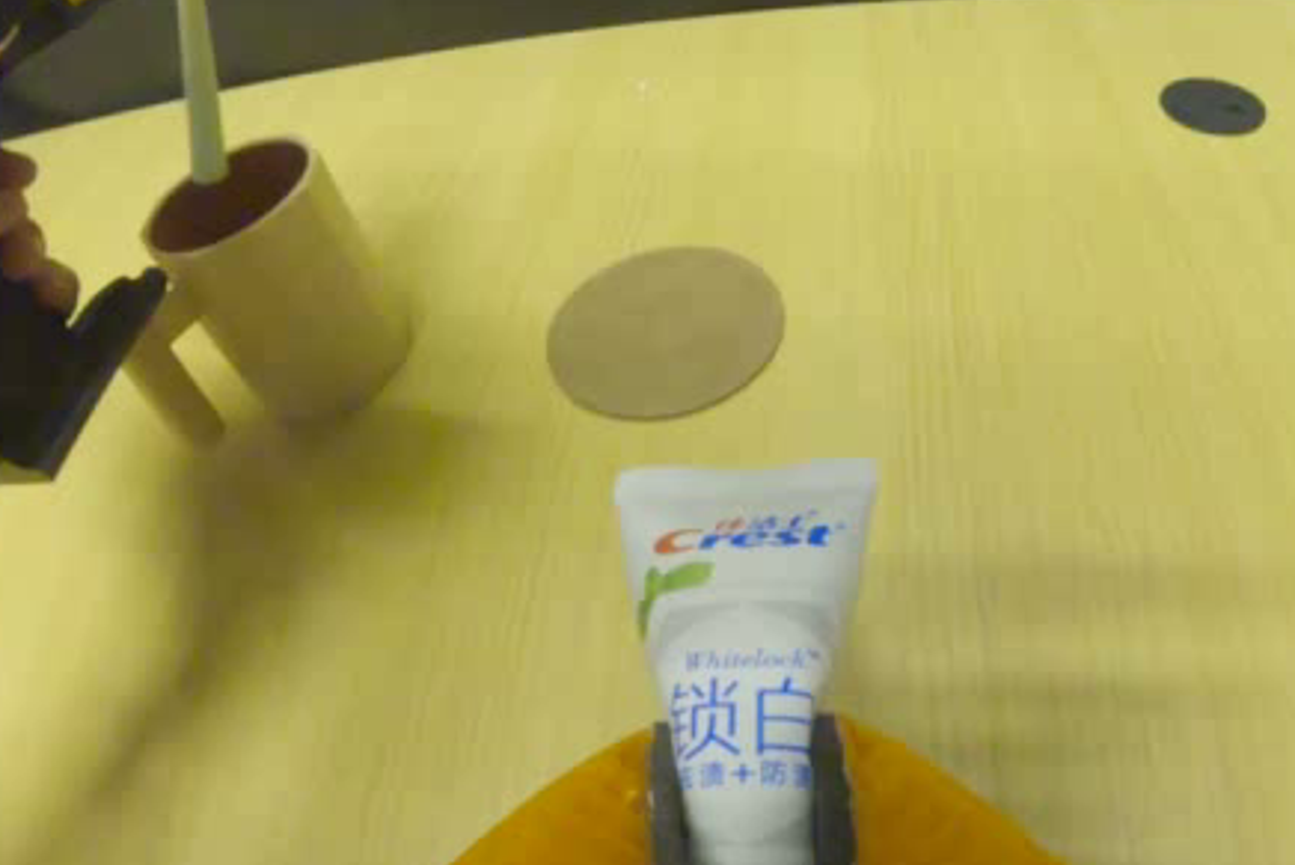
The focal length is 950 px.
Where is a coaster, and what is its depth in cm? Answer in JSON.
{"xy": [663, 331], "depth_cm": 35.2}
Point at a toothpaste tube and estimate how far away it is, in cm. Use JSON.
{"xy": [744, 539], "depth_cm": 16.5}
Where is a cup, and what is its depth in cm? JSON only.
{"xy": [253, 242], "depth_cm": 28.4}
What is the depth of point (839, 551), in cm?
16.3
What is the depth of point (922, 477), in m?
0.290
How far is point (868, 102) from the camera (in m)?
0.450
